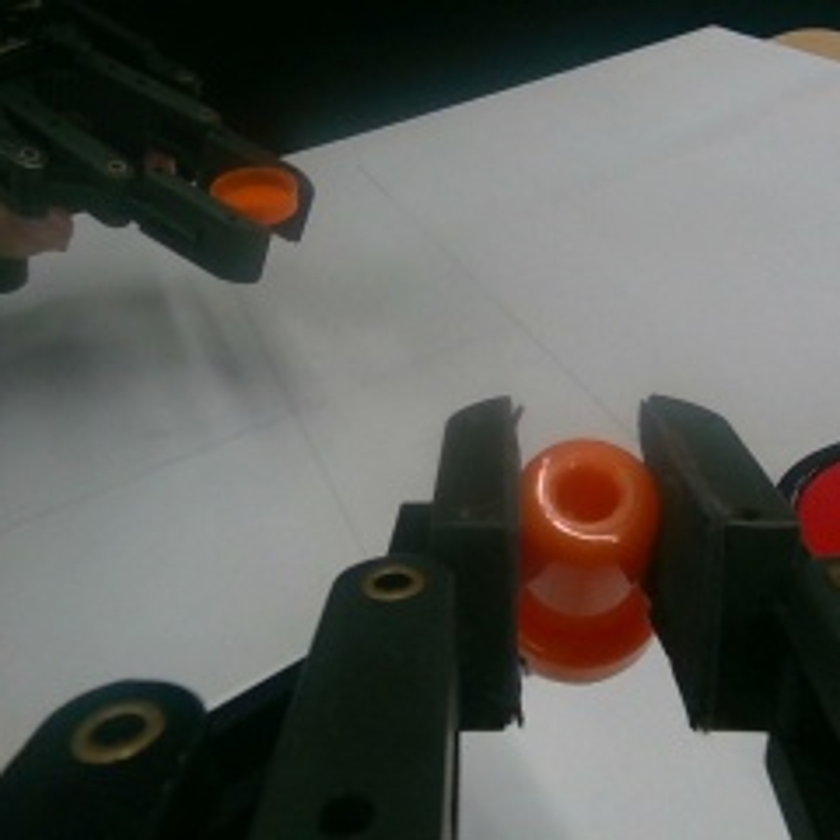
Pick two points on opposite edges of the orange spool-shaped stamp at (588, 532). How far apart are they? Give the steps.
Actual span ≈ 2.9 cm
Endpoints: (585, 681), (591, 443)
Span in pixels = √((591 - 585)² + (681 - 443)²) = 238 px
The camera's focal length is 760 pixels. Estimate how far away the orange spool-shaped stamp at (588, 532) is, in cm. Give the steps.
Distance from the camera = focal length × actual span / span in pixels = 760 × 2.9 / 238 = 9.3 cm
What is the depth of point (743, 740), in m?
0.17
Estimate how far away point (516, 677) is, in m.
0.07
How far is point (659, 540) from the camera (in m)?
0.09
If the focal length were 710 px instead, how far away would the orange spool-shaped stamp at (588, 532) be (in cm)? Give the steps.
Distance from the camera = focal length × actual span / span in pixels = 710 × 2.9 / 238 = 8.7 cm
